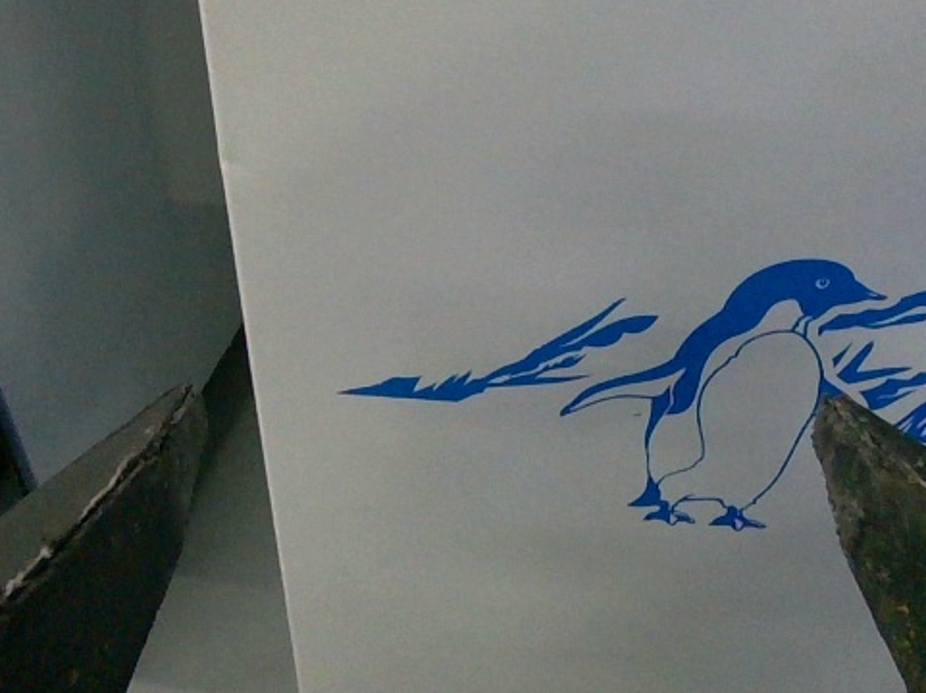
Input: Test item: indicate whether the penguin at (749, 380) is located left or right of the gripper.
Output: right
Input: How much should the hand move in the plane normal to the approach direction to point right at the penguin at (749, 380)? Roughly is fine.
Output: 10 centimetres right, 10 centimetres down
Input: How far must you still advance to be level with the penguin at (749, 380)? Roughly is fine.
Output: 13 centimetres
